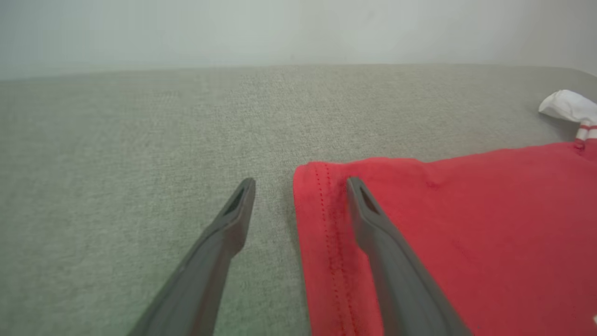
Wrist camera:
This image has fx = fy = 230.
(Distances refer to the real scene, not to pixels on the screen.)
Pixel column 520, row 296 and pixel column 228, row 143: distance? 182 millimetres.
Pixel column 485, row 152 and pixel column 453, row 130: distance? 31 millimetres.
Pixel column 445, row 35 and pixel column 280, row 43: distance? 315 millimetres.
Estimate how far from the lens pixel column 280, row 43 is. 352 millimetres.
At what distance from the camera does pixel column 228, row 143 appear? 151 millimetres.
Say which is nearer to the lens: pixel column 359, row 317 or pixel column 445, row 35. Pixel column 359, row 317.
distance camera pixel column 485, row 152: 180 millimetres.
